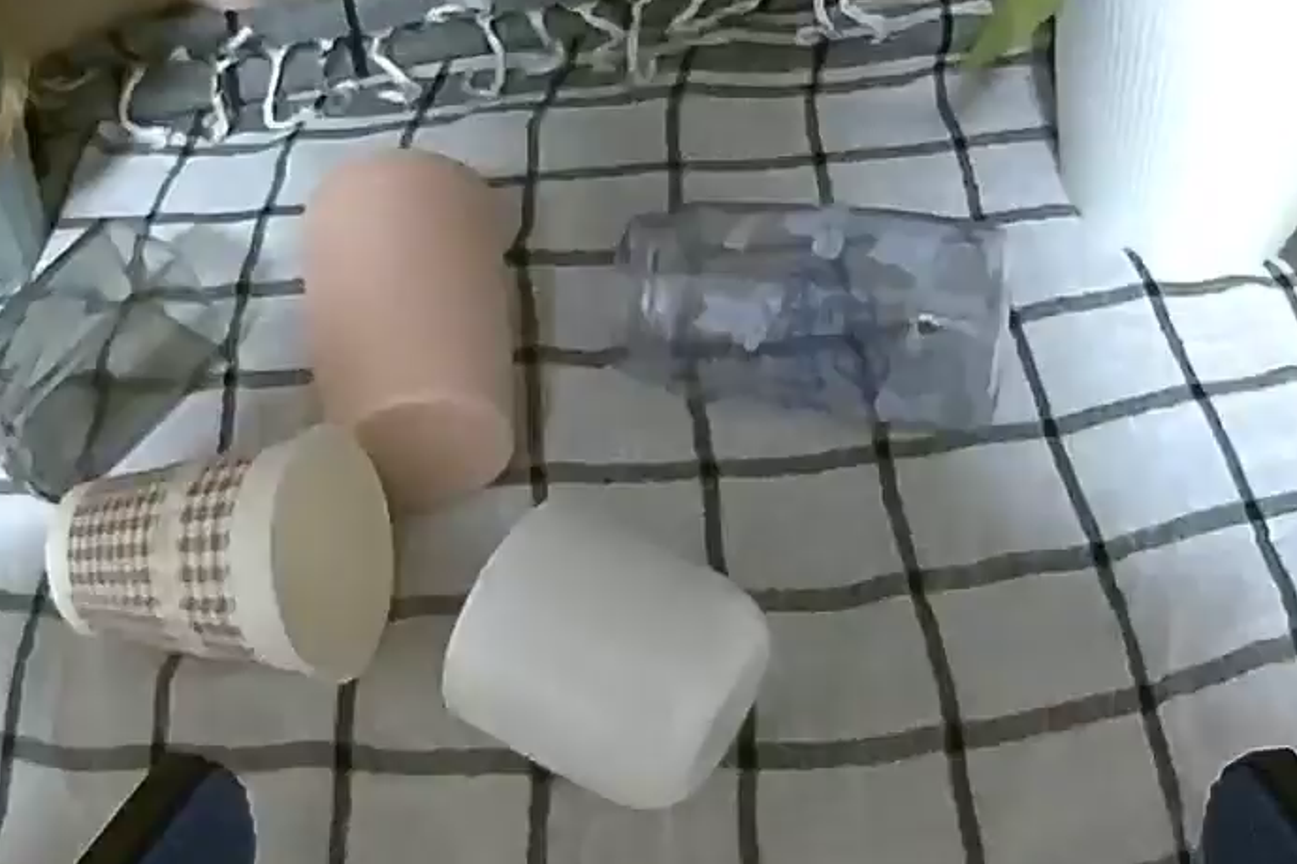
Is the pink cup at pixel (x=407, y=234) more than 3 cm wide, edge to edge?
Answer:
yep
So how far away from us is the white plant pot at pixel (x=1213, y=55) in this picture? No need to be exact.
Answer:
35 cm
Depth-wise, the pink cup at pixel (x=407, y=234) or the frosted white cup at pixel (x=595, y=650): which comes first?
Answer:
the frosted white cup
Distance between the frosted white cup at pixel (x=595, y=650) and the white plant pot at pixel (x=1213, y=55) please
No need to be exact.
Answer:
28 cm
